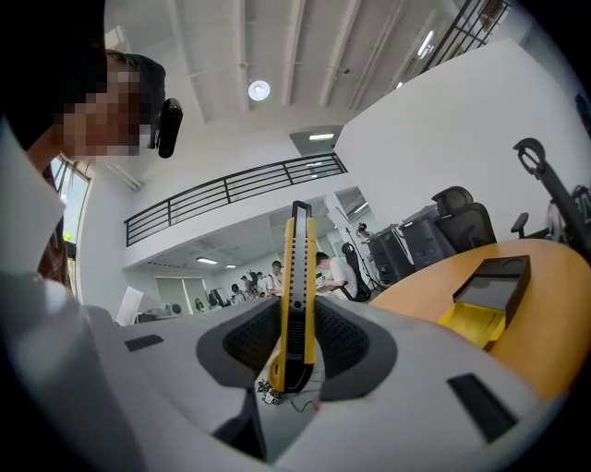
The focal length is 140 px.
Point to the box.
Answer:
[487,296]

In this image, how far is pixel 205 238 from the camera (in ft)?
9.11

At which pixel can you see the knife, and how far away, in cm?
(298, 296), 10.6 cm

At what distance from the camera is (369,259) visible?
8.901 ft

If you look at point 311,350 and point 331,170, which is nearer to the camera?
point 311,350

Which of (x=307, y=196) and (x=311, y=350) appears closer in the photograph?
(x=311, y=350)

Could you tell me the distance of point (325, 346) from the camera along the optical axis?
0.09 metres

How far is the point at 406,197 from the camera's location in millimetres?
2163

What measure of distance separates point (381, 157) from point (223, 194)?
11.687ft

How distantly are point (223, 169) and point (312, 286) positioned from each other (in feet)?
13.04

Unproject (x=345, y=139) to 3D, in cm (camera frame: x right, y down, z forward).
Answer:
(124.7, -238.9, 314.2)

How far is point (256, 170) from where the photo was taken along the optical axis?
3.29 m

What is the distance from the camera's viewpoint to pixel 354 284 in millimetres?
1666

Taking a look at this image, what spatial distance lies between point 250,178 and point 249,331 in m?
3.62

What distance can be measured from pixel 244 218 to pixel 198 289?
4.08 m

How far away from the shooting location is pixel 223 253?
13.906 ft

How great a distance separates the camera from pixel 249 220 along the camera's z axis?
9.801 feet

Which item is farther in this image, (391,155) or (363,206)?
(363,206)

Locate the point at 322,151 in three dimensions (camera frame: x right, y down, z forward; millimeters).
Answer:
(845, -2715, 4333)
